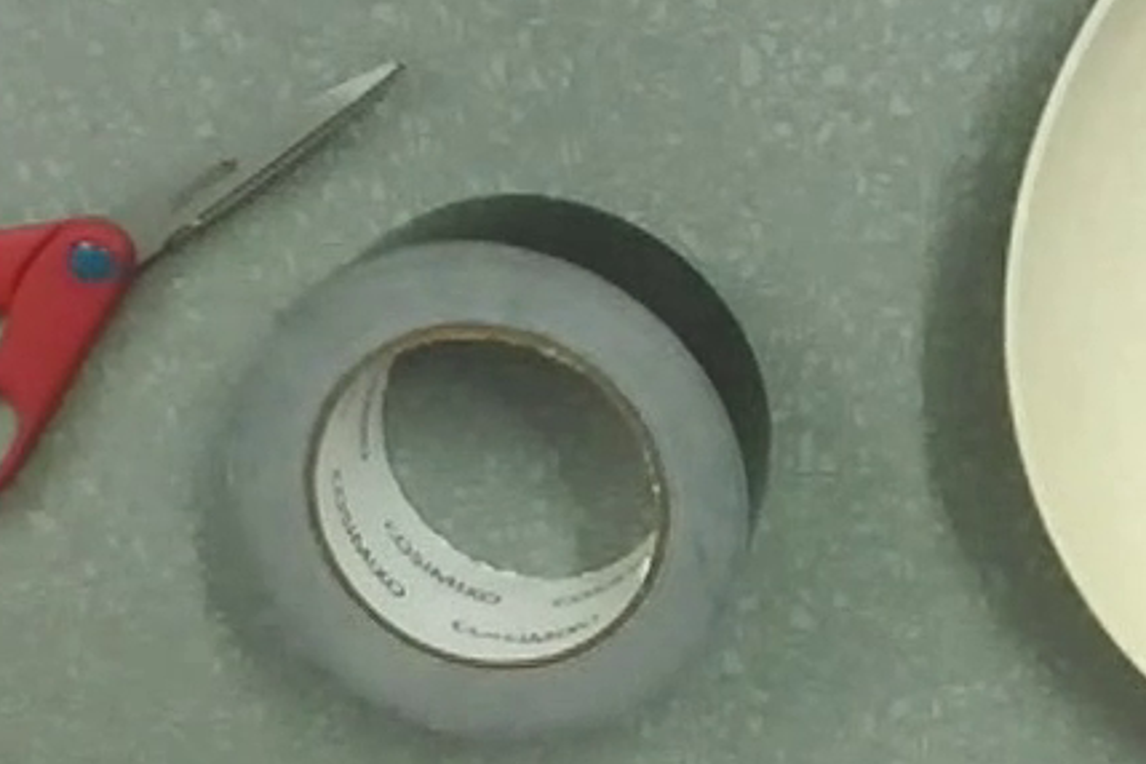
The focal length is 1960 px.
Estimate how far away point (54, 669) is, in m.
0.517
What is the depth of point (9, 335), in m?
0.471
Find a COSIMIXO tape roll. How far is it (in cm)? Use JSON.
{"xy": [511, 655], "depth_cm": 45.5}
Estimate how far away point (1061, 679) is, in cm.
49.4
